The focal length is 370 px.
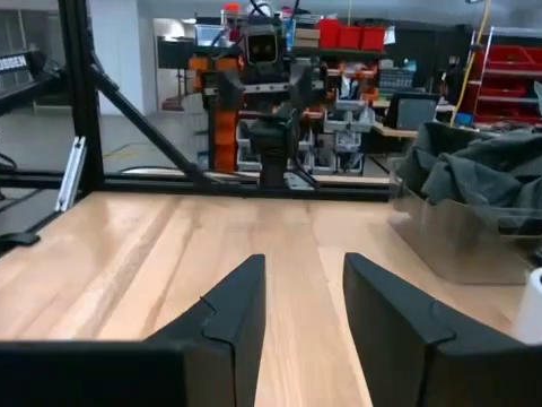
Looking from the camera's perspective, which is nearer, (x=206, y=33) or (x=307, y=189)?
(x=307, y=189)

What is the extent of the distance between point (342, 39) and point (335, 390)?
2.195m

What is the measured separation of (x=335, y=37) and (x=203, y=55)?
100.5 cm

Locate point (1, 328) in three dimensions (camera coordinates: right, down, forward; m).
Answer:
(-0.255, 0.118, 0.339)

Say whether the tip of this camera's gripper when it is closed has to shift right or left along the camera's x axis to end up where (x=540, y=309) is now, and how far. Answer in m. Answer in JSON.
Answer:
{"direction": "right", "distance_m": 0.220}

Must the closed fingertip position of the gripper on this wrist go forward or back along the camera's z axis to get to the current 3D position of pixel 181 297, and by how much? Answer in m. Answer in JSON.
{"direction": "forward", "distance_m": 0.292}

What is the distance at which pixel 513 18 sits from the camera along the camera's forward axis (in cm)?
476.4

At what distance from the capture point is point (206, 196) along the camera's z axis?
73.3 centimetres

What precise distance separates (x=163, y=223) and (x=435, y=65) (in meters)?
5.005

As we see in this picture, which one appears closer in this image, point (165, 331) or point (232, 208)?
point (165, 331)

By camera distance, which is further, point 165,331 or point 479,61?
point 479,61

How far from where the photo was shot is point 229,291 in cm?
7.8

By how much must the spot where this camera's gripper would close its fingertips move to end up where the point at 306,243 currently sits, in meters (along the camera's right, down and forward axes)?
(0.044, 0.041, 0.441)

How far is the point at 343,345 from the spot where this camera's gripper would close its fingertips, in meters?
0.266

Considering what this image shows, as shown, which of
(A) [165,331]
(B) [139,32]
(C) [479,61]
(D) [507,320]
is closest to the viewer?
(A) [165,331]

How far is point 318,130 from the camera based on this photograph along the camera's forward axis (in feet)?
7.651

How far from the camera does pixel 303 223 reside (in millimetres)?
622

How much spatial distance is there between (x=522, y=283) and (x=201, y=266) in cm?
40.9

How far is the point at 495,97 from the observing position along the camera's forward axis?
457.9 cm

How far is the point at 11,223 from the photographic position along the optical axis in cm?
246.1

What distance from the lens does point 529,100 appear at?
15.075 feet

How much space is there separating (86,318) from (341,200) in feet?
1.703

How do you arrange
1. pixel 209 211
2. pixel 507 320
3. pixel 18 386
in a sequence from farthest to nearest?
pixel 209 211
pixel 507 320
pixel 18 386

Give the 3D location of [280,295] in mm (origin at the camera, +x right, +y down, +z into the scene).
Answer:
(11, 105, 416)

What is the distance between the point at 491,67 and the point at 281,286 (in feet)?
16.981

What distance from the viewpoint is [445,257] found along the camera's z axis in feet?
1.533

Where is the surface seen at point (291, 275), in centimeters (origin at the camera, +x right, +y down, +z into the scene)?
(2.6, 9.0, 45.8)
